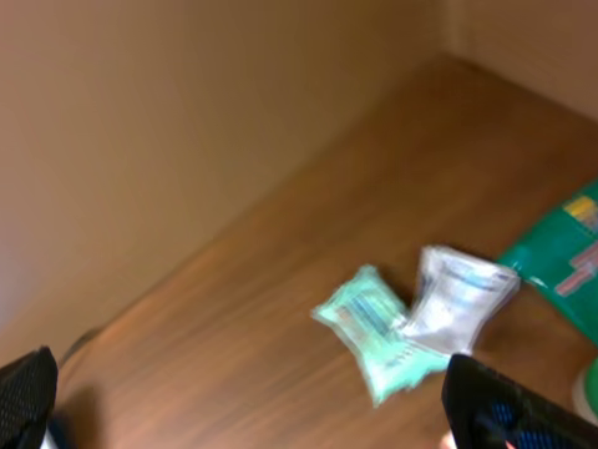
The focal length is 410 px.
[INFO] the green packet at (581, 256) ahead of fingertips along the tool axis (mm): 259
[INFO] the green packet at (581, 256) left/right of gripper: right
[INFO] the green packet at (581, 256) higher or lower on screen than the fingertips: higher
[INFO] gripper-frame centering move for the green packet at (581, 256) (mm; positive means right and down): [310, 113]
